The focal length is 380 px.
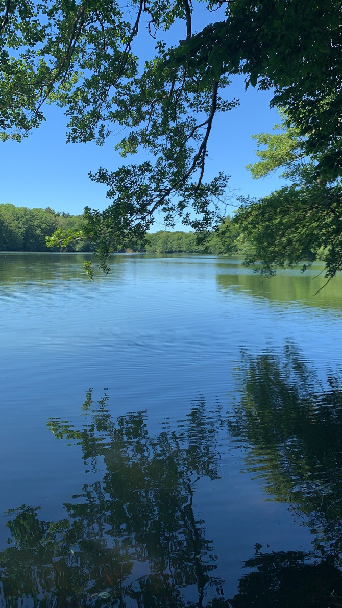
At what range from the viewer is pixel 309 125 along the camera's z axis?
27.6 feet

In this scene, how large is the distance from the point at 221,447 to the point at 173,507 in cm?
206

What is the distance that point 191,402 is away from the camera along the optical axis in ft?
31.1

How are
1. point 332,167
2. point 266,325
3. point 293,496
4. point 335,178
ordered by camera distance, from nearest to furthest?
point 293,496, point 332,167, point 335,178, point 266,325

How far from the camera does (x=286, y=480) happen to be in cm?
577

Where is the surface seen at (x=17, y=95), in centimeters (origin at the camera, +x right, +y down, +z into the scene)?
(-408, -553, 1016)

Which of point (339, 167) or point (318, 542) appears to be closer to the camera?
point (318, 542)

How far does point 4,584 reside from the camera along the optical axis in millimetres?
3859

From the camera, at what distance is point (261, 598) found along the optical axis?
12.1 ft

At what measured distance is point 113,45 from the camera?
10.3 m

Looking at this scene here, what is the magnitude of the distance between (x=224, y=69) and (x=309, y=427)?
680 cm

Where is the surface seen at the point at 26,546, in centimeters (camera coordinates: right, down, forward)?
(-166, 278, 438)

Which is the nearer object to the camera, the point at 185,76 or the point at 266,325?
the point at 185,76

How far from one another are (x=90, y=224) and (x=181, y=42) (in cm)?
443

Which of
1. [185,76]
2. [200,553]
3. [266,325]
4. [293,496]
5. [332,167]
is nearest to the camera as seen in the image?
[200,553]

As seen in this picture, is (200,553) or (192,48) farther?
(192,48)

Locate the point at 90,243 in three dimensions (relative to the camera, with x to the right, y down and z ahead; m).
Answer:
(-2.20, -1.64, 10.39)

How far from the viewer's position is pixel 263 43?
5.30 metres

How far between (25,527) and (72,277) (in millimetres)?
41128

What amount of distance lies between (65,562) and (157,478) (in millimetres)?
1950

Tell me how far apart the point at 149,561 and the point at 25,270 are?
52019mm

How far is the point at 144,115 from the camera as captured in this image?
1063cm

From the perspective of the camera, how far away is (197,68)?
5.66 m
